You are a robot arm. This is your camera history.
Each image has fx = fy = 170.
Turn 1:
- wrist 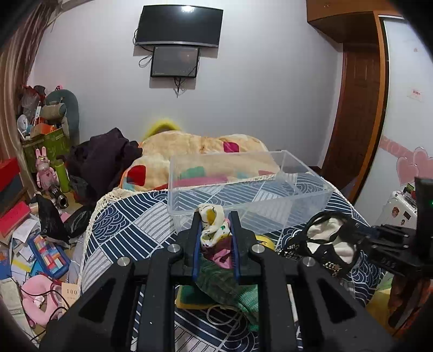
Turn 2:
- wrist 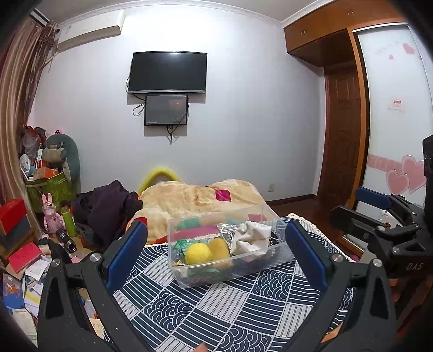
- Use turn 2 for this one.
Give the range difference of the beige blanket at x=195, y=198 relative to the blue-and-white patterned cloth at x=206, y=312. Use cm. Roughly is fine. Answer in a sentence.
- The difference in camera distance, the beige blanket at x=195, y=198 minus the blue-and-white patterned cloth at x=206, y=312, is 62 centimeters.
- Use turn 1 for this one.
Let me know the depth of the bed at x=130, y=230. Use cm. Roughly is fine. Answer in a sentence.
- The photo places the bed at x=130, y=230 at a depth of 24 centimeters.
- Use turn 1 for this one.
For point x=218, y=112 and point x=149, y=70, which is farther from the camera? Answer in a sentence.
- Seen from the camera, of point x=218, y=112 and point x=149, y=70 the further one is point x=218, y=112.
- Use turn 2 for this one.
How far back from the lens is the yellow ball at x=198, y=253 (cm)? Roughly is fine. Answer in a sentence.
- The estimated depth of the yellow ball at x=198, y=253 from the camera is 26 centimeters.
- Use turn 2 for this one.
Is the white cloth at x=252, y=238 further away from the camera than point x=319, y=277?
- Yes
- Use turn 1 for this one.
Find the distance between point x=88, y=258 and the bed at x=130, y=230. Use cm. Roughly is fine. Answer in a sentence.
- The bed at x=130, y=230 lies at a distance from point x=88, y=258 of about 9 centimeters.
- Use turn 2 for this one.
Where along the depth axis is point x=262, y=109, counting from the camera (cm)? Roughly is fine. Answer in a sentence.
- Looking through the camera, point x=262, y=109 is about 171 centimeters away.
